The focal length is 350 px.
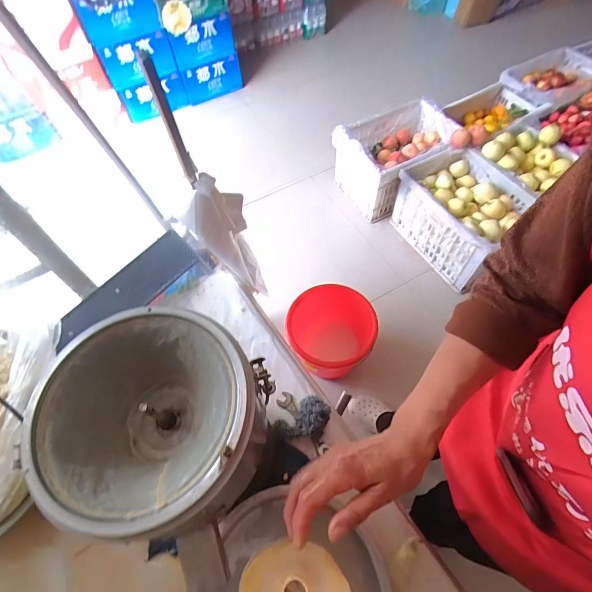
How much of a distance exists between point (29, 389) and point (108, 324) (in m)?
0.37

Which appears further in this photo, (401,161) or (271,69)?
(271,69)

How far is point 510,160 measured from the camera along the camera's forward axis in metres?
1.53

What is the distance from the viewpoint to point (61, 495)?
339 millimetres

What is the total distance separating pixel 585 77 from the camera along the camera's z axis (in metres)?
2.04

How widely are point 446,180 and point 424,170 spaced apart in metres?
0.12

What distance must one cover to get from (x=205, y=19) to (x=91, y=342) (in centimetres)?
188.4

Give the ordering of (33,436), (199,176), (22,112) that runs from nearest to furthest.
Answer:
(33,436), (199,176), (22,112)

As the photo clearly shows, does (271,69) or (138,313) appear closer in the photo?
(138,313)

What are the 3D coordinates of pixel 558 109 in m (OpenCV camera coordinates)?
(1.312, -0.931, 1.766)

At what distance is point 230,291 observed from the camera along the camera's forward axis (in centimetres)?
94.4

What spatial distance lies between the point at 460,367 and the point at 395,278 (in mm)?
1252

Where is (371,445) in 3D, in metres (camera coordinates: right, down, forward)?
(0.073, 0.145, 0.343)

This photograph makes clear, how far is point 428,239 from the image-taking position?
1.52 meters

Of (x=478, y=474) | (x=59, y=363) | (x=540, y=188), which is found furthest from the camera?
(x=540, y=188)

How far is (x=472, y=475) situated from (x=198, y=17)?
7.190 feet

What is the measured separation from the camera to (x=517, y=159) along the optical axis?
1.55 metres

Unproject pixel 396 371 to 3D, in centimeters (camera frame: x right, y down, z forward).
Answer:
(38.1, 28.7, 134.3)

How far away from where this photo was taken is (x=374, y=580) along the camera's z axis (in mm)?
574

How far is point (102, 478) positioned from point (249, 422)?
0.16 m

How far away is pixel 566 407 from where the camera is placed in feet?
0.94

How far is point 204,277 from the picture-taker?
96.6cm

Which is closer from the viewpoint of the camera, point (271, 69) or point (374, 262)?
point (374, 262)
